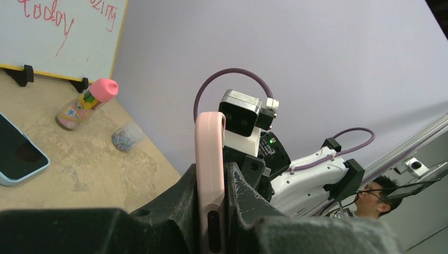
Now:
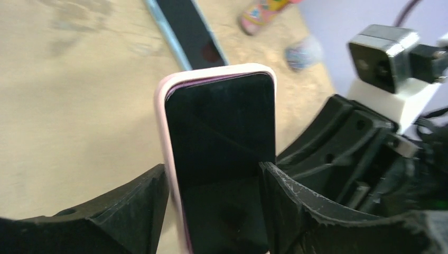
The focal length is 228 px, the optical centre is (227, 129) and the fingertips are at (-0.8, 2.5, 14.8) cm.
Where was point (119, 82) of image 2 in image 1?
out of view
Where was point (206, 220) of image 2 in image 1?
out of view
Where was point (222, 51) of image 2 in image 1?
[42, 148]
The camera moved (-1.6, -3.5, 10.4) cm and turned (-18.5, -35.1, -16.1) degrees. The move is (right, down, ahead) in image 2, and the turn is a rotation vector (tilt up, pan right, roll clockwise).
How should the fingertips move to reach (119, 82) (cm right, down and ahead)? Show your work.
Same point in image 1: out of view, so can't triangulate
Depth ≈ 23.2 cm
Right of the camera = (x − centre x) × depth / focal length = (119 − 227) × 23.2 / 228 = -11.0 cm
Down from the camera = (y − centre y) × depth / focal length = (82 − 129) × 23.2 / 228 = -4.8 cm
From the fingertips = (right, down, depth) − fingertips = (-11.0, -4.8, 23.2) − (-0.8, 2.5, 14.8) = (-10.2, -7.3, 8.4) cm
Would the fingertips close on that exact spot? no
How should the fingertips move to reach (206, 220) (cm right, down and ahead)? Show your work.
Same point in image 1: out of view, so can't triangulate
Depth ≈ 14.1 cm
Right of the camera = (x − centre x) × depth / focal length = (206 − 227) × 14.1 / 228 = -1.3 cm
Down from the camera = (y − centre y) × depth / focal length = (220 − 129) × 14.1 / 228 = 5.6 cm
From the fingertips = (right, down, depth) − fingertips = (-1.3, 5.6, 14.1) − (-0.8, 2.5, 14.8) = (-0.5, 3.1, -0.7) cm
Would the fingertips close on that exact spot? maybe
